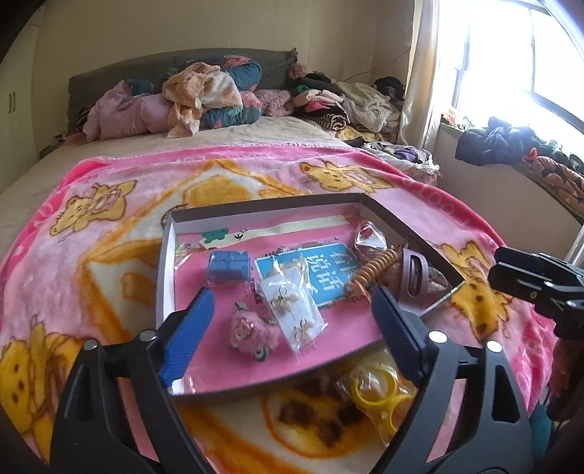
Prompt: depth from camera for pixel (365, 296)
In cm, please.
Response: About 21.1 cm

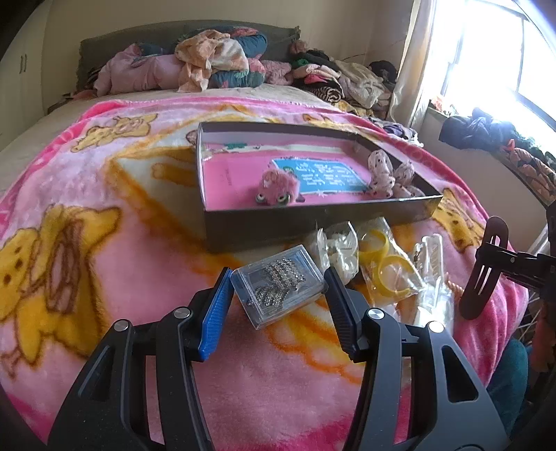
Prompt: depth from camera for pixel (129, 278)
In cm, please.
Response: About 11.7 cm

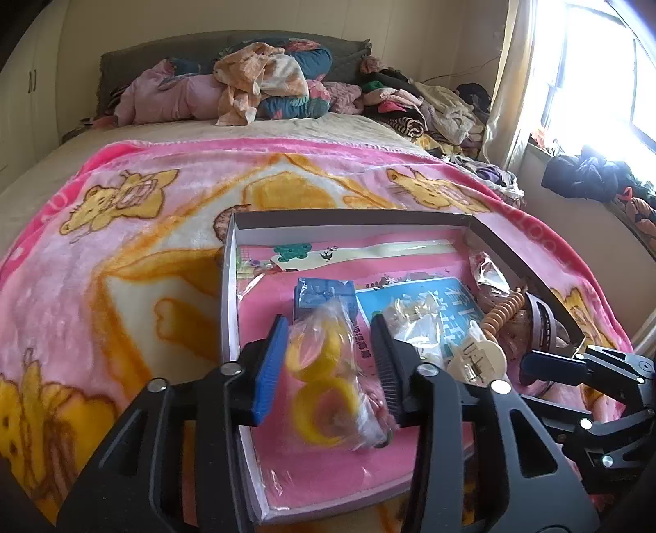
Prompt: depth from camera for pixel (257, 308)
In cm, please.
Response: About 18.2 cm

